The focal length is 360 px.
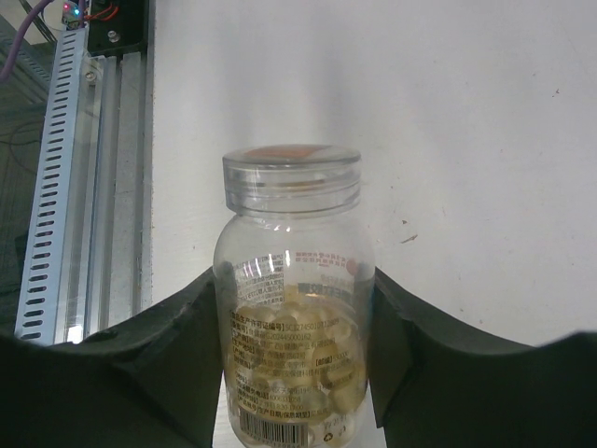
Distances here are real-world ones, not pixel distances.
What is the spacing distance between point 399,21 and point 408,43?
0.112 ft

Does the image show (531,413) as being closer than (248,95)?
Yes

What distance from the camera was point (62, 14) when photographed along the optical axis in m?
0.461

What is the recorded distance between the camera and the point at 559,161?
329 mm

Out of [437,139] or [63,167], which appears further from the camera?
[63,167]

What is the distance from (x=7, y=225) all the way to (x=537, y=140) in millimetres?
932

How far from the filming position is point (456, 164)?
336 millimetres

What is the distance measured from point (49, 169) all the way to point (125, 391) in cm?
41.2

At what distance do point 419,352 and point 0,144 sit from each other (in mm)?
1095

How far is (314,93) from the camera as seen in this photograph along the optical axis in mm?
379

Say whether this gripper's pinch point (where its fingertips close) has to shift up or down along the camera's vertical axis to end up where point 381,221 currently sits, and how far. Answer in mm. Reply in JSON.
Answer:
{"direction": "up", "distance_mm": 22}

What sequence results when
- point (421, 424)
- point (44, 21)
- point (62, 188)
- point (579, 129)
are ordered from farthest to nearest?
point (44, 21) > point (62, 188) > point (579, 129) > point (421, 424)

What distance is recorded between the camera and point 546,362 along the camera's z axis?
0.136 ft

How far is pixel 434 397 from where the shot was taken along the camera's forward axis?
0.067 metres

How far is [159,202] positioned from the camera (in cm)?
35.1

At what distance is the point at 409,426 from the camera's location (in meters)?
0.083

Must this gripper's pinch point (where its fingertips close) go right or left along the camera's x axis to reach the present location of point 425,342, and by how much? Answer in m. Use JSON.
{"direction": "right", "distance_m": 0.027}

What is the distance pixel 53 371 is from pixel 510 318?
12.51 inches

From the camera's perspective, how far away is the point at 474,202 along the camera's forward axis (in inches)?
12.69

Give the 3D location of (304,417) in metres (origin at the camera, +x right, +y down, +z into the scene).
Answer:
(0.001, 0.057, 0.107)

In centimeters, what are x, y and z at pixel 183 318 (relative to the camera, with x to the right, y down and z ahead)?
(-2.8, 2.2, 8.7)

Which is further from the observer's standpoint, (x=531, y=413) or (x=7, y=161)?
(x=7, y=161)

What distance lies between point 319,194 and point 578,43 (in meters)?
0.437

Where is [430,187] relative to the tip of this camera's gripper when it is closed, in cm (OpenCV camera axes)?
(12.1, -5.4, 18.2)

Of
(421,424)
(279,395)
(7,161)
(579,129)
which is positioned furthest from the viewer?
(7,161)

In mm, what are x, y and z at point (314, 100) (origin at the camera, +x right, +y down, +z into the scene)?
(15, -131, 376)

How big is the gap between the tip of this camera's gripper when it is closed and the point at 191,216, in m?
0.220
